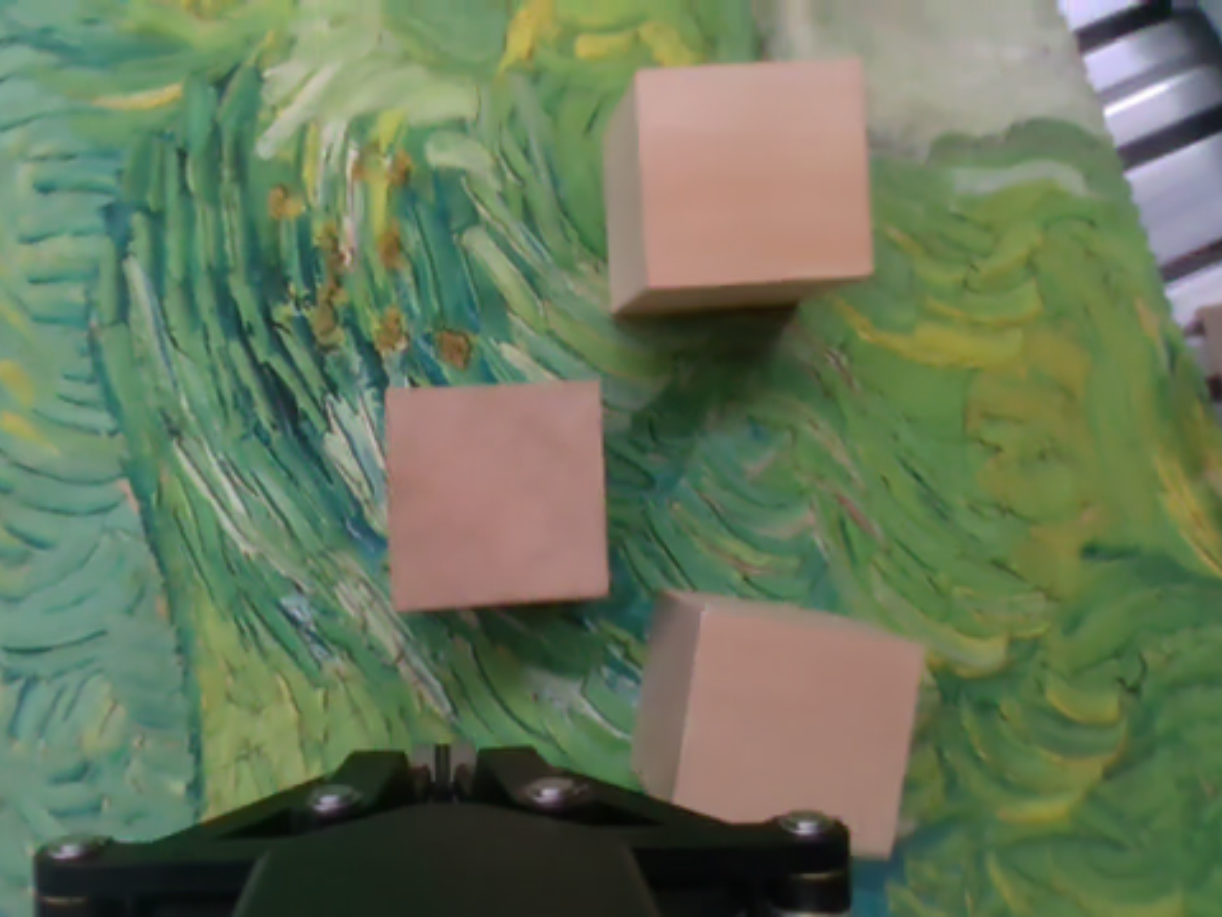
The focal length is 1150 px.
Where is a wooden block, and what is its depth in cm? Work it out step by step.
Location: (780, 686)
Opposite edges: (642, 700), (911, 745)
Apparent size = √((911 - 642)² + (745 - 700)²) = 273 px
Physical size ≈ 7.5 cm
Distance = focal length · physical size / apparent size = 1150 · 7.5 / 273 = 31.6 cm
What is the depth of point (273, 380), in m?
0.358
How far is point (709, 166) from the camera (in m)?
0.304
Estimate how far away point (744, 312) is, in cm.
36.4
